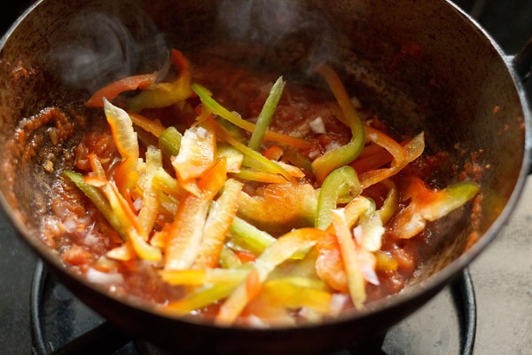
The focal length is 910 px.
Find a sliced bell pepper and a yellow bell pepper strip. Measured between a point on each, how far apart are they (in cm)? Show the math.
Sliced bell pepper: at (244, 122), depth ≈ 46.1 cm
Yellow bell pepper strip: at (352, 122), depth ≈ 46.3 cm
Difference in the image plane ≈ 5.5 cm
Depth difference = 46.3 - 46.1 = 0.2 cm
Total distance = √(difference in the image plane² + depth difference²) = √(5.5² + 0.2²) = 5.5 cm
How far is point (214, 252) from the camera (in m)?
0.392
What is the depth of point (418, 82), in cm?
47.3
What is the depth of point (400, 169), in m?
0.451
